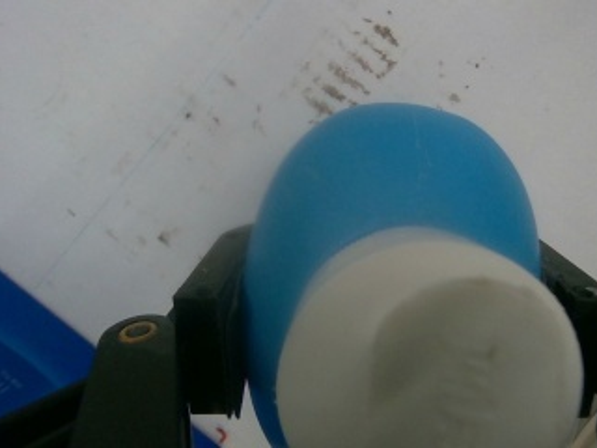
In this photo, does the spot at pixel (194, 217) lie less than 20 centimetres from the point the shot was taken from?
no
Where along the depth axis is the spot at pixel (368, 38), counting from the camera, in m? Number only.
0.232
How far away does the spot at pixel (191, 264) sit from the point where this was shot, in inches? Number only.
10.2
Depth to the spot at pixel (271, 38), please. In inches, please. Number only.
9.3
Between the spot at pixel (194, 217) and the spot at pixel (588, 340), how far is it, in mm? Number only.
218
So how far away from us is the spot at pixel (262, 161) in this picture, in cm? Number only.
24.6
